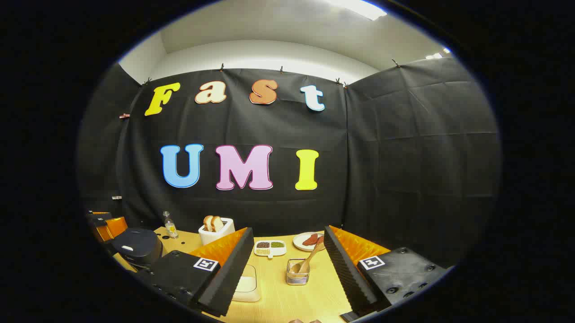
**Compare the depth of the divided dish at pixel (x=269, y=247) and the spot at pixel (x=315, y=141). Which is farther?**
The spot at pixel (x=315, y=141).

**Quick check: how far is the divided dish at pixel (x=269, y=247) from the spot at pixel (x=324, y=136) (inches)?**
37.3 inches.

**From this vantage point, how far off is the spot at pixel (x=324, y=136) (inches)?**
42.7 inches.

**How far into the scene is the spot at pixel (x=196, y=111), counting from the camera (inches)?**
31.3 inches.

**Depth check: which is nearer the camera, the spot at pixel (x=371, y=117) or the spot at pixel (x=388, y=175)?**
The spot at pixel (x=388, y=175).

